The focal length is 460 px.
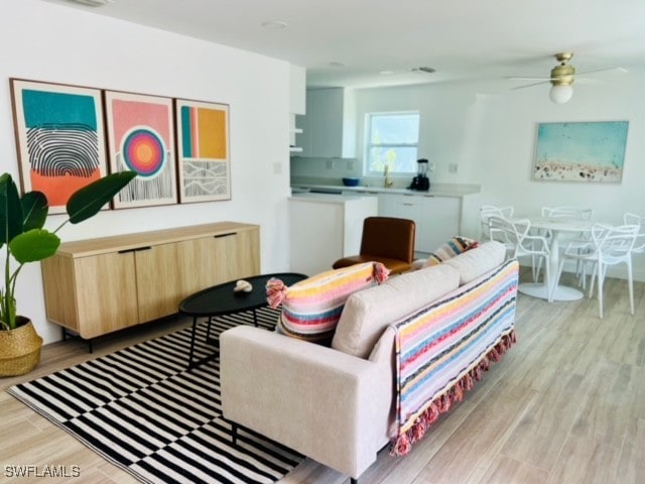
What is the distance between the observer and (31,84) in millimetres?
3055

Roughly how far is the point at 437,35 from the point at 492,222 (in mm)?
1968

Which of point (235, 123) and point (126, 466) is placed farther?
point (235, 123)

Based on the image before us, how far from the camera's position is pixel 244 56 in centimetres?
452

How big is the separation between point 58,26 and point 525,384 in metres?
3.87

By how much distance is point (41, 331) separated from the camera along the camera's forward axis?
3.34 metres

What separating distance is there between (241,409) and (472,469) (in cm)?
107

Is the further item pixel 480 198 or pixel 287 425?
pixel 480 198

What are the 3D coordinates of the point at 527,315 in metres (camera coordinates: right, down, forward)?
(1.83, 0.65, 4.13)

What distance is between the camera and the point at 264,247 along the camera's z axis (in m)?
5.11

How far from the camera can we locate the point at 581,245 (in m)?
4.72

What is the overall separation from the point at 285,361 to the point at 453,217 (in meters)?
4.45

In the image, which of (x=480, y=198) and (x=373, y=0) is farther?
(x=480, y=198)

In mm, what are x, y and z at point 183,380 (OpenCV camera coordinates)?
(-859, 859, 2867)

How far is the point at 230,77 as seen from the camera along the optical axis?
14.5 feet

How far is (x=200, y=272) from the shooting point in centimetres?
380

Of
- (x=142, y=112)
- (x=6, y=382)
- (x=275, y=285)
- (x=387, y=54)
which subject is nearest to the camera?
(x=275, y=285)

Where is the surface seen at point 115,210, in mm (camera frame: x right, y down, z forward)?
(-1617, -248, 3613)

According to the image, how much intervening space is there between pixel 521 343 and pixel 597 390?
0.73 metres

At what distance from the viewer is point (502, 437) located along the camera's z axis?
2.32 metres

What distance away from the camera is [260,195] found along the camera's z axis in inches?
195

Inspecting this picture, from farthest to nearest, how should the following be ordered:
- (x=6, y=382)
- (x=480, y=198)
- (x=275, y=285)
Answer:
(x=480, y=198)
(x=6, y=382)
(x=275, y=285)

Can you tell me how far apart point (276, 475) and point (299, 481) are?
11 centimetres
